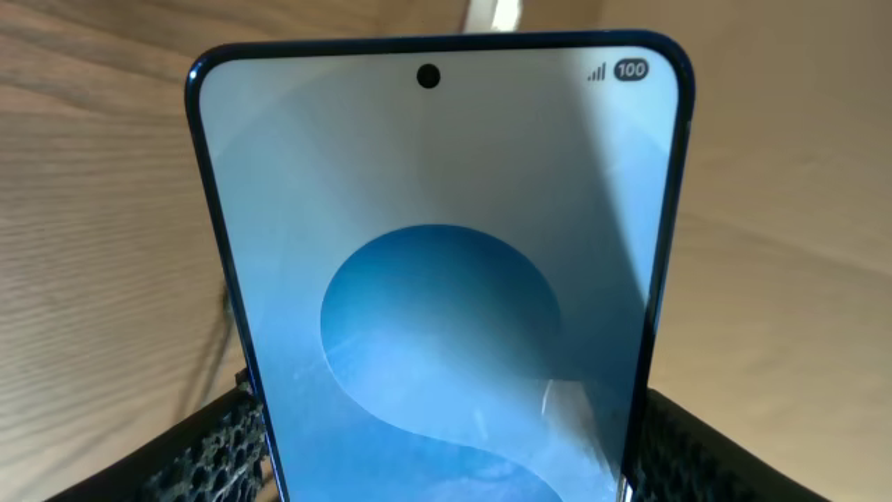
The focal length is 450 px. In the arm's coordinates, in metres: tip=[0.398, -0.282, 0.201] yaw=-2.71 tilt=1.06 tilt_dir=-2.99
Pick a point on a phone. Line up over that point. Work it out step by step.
Phone: at (441, 173)
Spot straight below the gripper: (444, 411)
Offset right in the picture ≈ 0.011 m
Offset up in the picture ≈ 0.050 m
Picture right, in the arm's axes = (cos(yaw), sin(yaw)) = (cos(-2.71), sin(-2.71)) = (-0.908, -0.418)
Picture up, in the arm's axes = (-sin(yaw), cos(yaw)) = (0.418, -0.908)
Move = offset right × picture right + offset up × picture up = 0.011 × (-0.908, -0.418) + 0.050 × (0.418, -0.908) = (0.011, -0.050) m
Target = tip + move = (0.398, -0.282) + (0.011, -0.050) = (0.409, -0.332) m
Distance to move = √(0.011² + (-0.050)²) = 0.051 m
Lined up before the move (within 0.02 m)? 0.051 ≥ 0.02, so no
